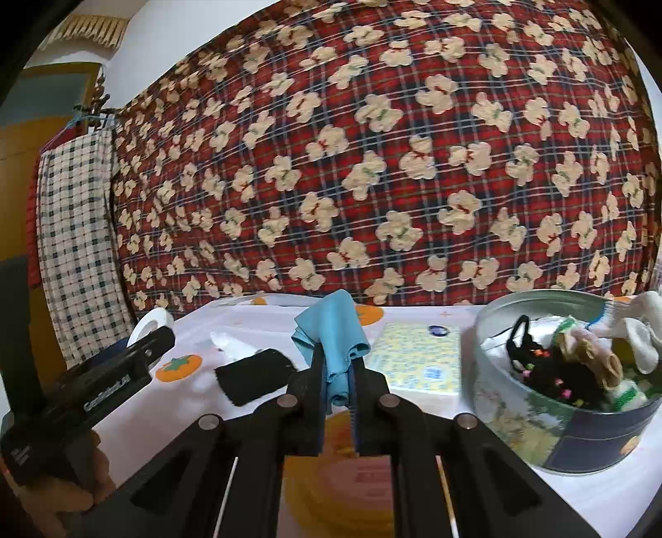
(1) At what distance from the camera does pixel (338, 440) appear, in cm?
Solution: roughly 14.2 cm
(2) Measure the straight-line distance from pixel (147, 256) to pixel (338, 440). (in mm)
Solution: roughly 890 mm
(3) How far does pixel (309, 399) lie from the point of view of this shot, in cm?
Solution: roughly 7.8 cm
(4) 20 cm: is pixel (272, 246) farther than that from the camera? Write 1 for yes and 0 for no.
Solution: 1
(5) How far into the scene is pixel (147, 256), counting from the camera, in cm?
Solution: roughly 71.2 cm
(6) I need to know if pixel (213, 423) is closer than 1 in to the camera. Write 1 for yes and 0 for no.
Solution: 0
